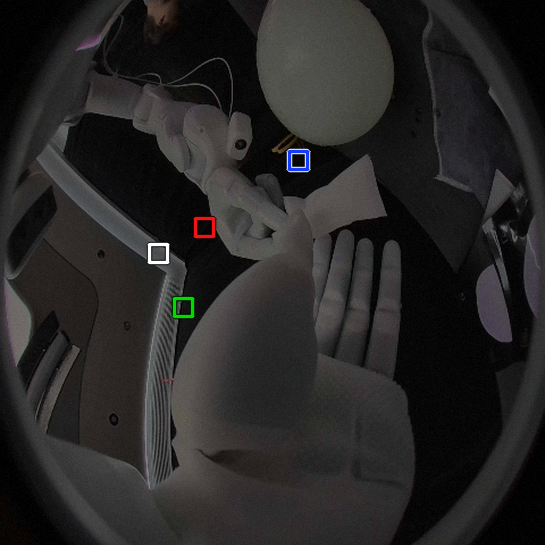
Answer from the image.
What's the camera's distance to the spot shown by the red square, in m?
1.30
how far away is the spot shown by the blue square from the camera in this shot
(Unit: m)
0.85
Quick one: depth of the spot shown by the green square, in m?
1.23
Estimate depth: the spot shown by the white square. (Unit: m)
1.25
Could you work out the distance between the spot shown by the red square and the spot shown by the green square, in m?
0.61
